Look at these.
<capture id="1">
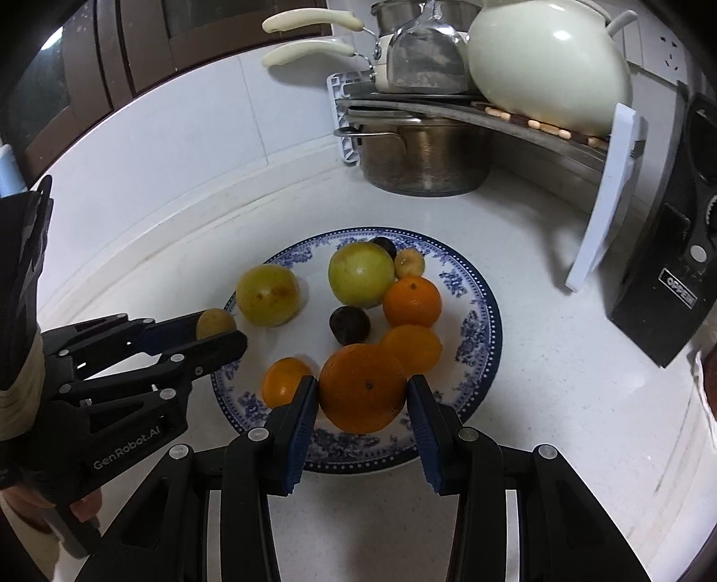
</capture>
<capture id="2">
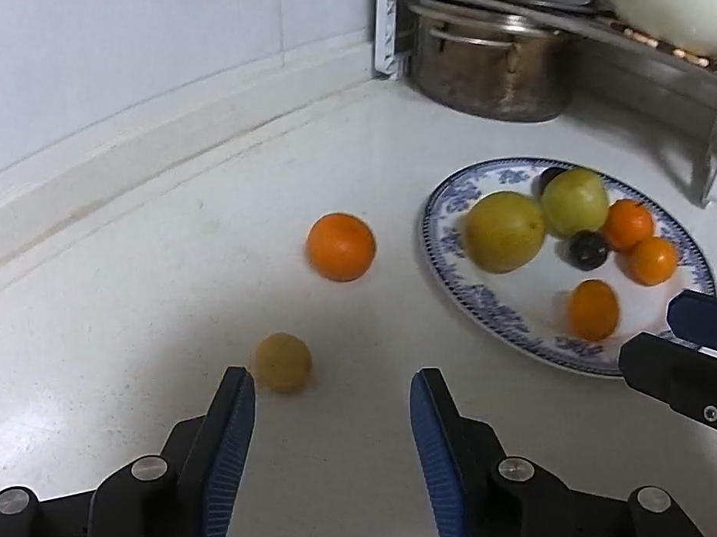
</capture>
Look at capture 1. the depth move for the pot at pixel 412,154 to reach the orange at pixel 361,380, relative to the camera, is closer
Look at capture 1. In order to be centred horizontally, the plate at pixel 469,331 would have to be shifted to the left.
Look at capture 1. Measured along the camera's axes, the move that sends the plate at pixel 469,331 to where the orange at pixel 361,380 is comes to 7 cm to the left, 1 cm down and 7 cm back.
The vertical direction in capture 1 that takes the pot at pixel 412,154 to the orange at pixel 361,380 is down.
